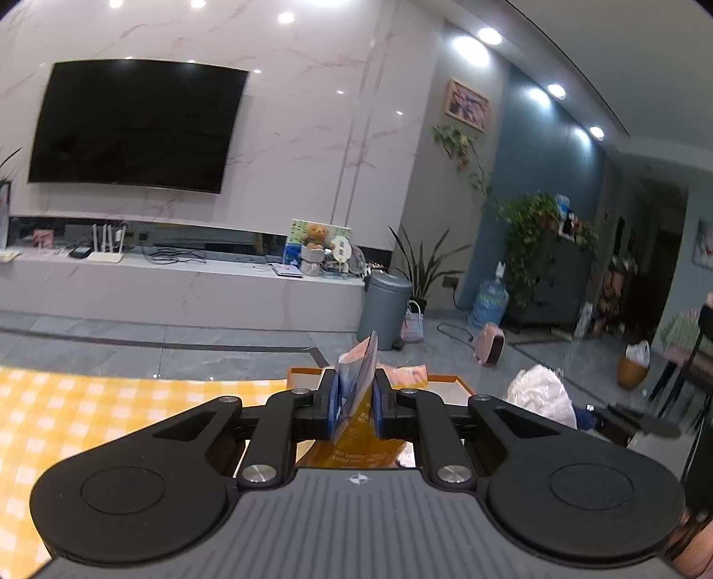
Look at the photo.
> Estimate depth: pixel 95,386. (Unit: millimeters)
399 millimeters.
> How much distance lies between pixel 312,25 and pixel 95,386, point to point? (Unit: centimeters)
200.6 centimeters.
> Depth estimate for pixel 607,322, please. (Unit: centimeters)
368.3 centimeters.
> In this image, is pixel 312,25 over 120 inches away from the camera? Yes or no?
No.
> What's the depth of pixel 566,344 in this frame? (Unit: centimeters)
264.5 centimeters.
